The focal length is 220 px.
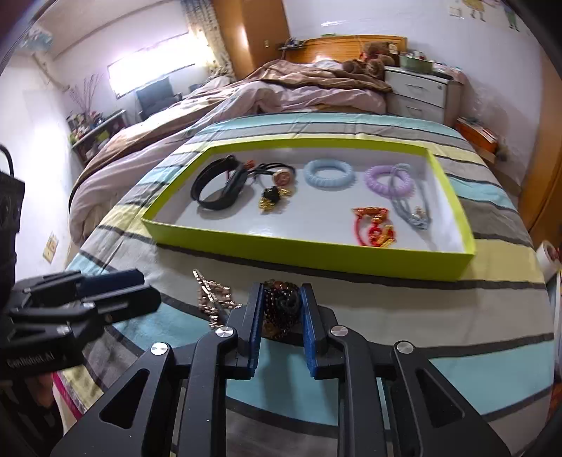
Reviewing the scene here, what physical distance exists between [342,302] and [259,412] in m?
0.087

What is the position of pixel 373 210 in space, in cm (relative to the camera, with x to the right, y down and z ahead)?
(8.0, -2.2, 16.9)

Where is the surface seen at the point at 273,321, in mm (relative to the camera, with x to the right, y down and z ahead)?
(-3, 48, 116)

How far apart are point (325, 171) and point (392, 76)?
1.208m

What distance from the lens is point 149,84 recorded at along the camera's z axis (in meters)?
1.817

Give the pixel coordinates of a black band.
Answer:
(220, 186)

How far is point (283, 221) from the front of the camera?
0.620 feet

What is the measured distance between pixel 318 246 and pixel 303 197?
0.297 ft

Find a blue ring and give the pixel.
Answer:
(328, 173)

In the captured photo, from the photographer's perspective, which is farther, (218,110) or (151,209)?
(218,110)

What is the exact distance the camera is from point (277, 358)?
0.113m

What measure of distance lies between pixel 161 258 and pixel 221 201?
0.273ft

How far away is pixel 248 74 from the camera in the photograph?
6.565ft

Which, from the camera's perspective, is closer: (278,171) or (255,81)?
(278,171)

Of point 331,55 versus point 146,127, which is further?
point 331,55

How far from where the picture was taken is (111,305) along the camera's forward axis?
0.092m

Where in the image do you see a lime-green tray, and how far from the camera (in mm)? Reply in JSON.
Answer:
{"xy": [317, 250], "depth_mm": 132}

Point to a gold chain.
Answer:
[212,298]

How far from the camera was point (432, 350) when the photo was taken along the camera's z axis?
0.307 feet

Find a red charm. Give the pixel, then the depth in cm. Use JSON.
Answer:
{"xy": [375, 227], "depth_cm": 15.3}

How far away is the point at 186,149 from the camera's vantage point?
1.267ft

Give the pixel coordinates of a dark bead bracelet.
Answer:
(281,304)

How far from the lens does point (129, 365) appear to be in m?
0.113
